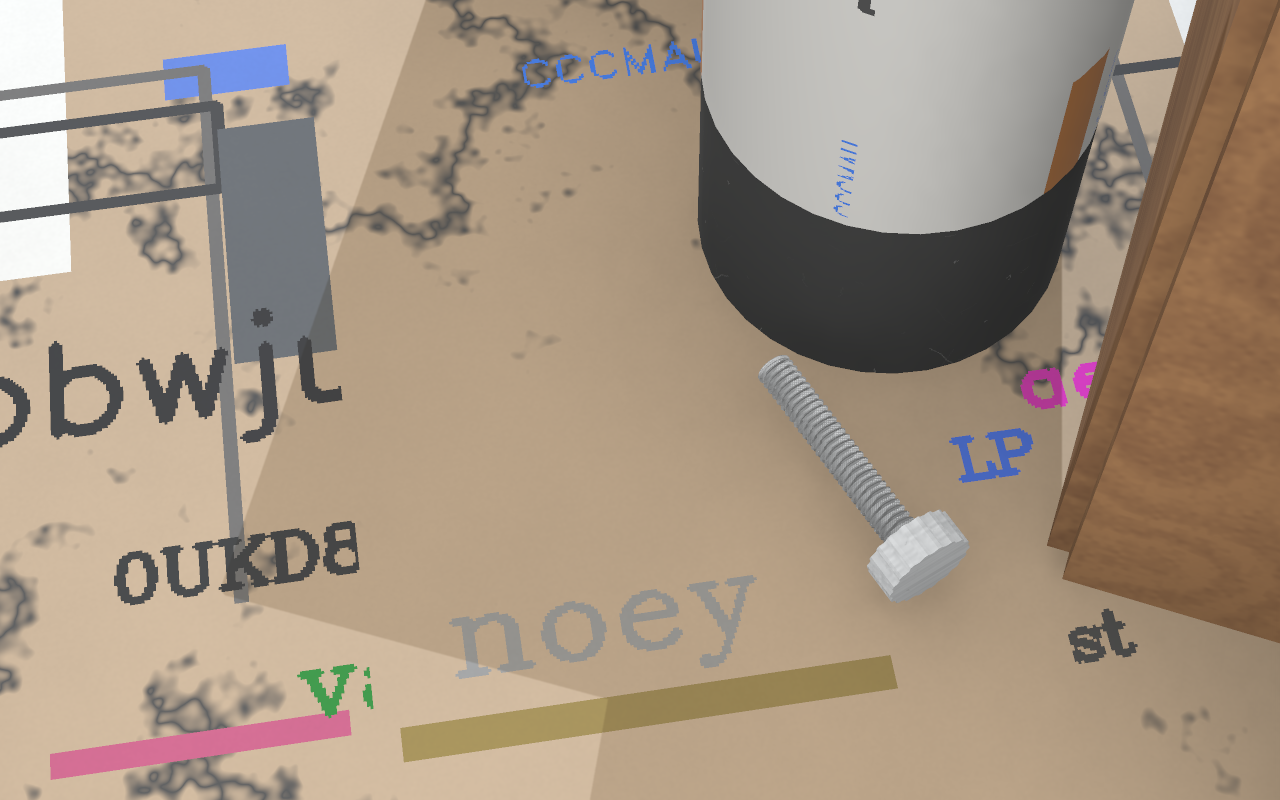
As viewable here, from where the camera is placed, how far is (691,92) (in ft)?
1.226

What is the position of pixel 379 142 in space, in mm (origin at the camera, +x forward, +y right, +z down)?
(369, -44, -43)

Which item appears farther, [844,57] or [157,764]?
[157,764]

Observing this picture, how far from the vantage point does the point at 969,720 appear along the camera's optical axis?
318mm

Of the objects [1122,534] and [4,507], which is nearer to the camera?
[1122,534]

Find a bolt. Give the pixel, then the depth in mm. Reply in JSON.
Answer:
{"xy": [902, 536], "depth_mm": 317}

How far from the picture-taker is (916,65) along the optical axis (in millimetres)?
278

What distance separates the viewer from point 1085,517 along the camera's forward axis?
1.019 feet

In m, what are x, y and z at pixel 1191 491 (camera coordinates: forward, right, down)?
(0.295, 0.074, 0.012)

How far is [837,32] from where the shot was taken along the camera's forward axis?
277 millimetres

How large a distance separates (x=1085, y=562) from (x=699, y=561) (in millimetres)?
57

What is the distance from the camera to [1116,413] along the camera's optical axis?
293 mm

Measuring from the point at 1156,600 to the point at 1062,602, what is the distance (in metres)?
0.014

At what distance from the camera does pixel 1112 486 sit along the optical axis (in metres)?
0.301

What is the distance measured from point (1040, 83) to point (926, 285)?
0.151 ft

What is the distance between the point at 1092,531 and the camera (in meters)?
0.313

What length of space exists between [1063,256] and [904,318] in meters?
0.040
